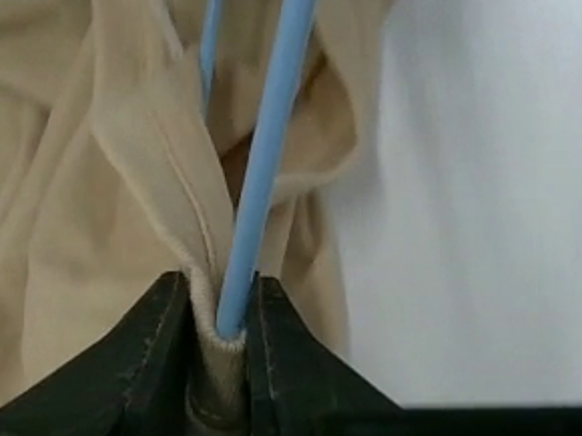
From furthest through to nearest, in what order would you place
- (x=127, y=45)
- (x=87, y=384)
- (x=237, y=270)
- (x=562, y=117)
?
(x=562, y=117) → (x=127, y=45) → (x=237, y=270) → (x=87, y=384)

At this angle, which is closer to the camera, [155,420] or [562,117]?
[155,420]

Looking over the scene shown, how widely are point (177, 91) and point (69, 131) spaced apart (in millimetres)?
54

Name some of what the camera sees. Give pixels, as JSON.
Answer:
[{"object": "hanger wire", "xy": [300, 19]}]

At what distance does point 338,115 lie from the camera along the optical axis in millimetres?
235

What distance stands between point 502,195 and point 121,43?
130 mm

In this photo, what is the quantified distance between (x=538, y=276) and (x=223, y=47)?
0.409ft

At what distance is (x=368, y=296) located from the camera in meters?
0.262

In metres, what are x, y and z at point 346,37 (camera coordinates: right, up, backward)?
(0.016, 0.054, -0.234)

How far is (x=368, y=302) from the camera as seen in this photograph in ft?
0.859

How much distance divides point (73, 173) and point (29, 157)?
0.084 ft

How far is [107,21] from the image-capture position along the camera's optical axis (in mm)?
235

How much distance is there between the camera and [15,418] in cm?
8.2

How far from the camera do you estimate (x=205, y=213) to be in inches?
5.96

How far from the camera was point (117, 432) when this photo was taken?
0.077 m

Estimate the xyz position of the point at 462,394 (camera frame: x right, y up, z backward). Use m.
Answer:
(0.056, -0.058, -0.261)

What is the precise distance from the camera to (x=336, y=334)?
256 millimetres
